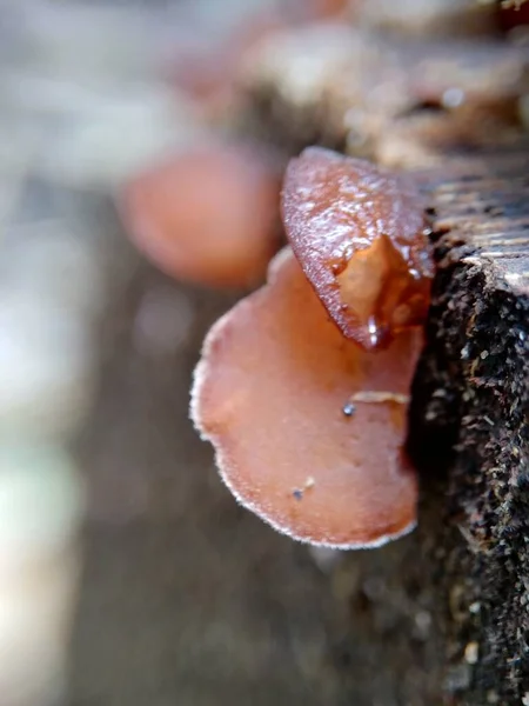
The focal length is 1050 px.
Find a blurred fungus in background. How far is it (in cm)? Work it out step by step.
Location: (207, 214)
Endpoints: (122, 214), (278, 214)
Span in pixels = 278 - 122 = 156 px
True span ~ 1.8 cm
Distance from the camera = focal length * true span / span in pixels = 1050 * 1.8 / 156 = 12.1 cm
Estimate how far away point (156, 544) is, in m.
0.16
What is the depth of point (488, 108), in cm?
10.5
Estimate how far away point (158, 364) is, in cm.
16.1
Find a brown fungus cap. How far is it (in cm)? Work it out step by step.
Location: (307, 417)
Endpoints: (246, 299), (373, 546)
Span in pixels = sqrt((373 - 246)**2 + (546 - 299)**2) = 278 px
True span ~ 2.2 cm
Distance from the camera = focal length * true span / span in pixels = 1050 * 2.2 / 278 = 8.3 cm
